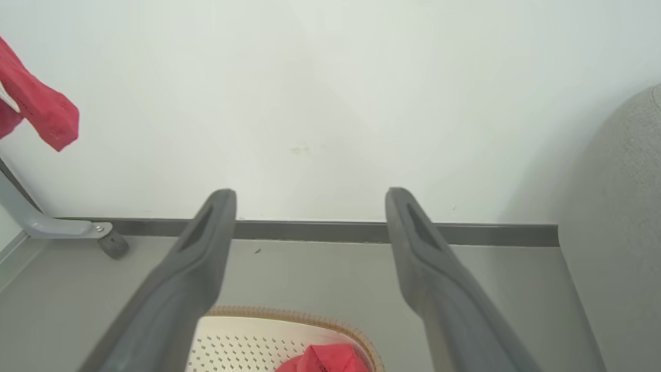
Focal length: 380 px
| sensor-to-surface at (258, 245) distance | 74 centimetres. |
| the surface at (540, 261) z distance from camera | 60 centimetres. |
| est. distance the surface at (394, 32) to the surface at (540, 261) | 42 centimetres. |
| range to the surface at (633, 350) | 32 centimetres. |
| the surface at (147, 259) range from camera | 76 centimetres. |
